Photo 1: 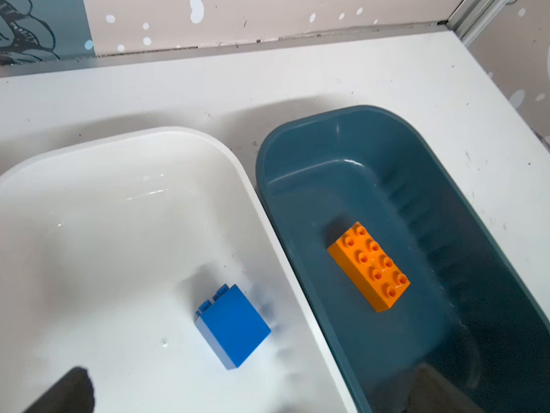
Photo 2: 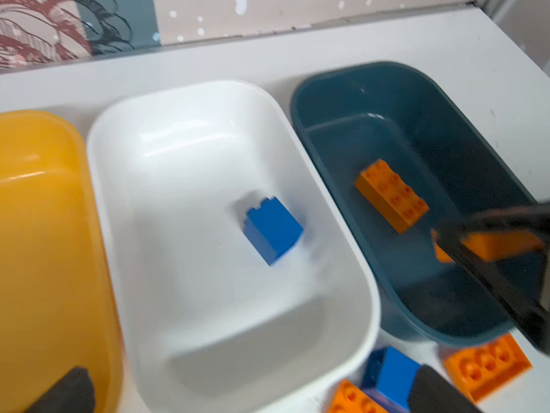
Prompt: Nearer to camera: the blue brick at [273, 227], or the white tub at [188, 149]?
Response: The blue brick

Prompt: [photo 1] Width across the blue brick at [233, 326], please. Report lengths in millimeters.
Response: 37 millimetres

